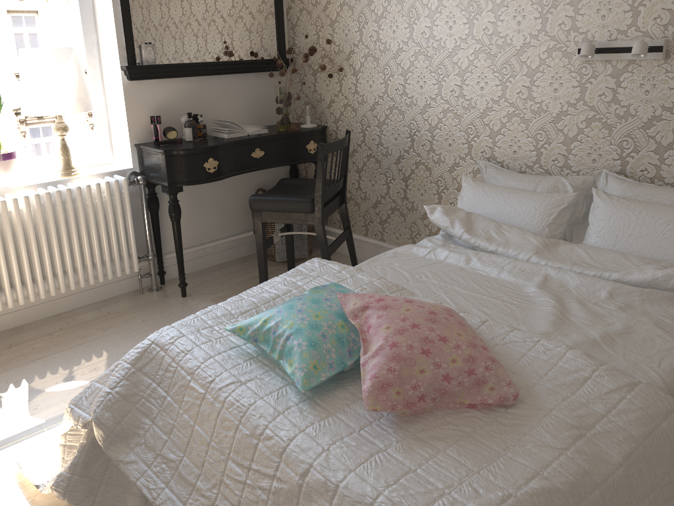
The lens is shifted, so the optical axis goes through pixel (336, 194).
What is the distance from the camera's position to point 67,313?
3040 mm

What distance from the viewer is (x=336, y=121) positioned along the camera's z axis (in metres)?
3.58

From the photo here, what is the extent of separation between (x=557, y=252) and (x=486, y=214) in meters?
0.42

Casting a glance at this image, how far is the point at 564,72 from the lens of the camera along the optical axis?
2.45m

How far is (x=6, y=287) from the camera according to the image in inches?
107

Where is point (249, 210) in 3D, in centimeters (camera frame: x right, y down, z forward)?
(-57, 10, 377)

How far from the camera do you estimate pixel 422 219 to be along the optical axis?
3.20 metres

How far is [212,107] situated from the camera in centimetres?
348

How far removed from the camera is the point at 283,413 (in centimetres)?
129

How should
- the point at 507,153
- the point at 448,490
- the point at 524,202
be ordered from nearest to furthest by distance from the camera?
the point at 448,490 → the point at 524,202 → the point at 507,153

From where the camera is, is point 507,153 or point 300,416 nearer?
point 300,416

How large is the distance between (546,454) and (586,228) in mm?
1419

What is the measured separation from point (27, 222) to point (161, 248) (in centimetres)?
77

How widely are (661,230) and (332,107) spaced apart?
6.79 ft

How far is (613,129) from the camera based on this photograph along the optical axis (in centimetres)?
235

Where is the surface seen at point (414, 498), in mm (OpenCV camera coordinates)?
(135, 531, 1016)

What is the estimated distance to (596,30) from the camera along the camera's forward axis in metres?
2.32

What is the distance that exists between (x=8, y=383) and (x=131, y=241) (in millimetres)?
914

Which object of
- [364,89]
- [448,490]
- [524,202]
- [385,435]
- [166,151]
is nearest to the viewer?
[448,490]

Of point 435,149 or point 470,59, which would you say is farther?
point 435,149

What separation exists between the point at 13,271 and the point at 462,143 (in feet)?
7.34

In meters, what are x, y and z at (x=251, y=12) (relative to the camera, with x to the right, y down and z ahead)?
(-0.53, -1.11, 3.55)

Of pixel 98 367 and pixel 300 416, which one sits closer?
pixel 300 416
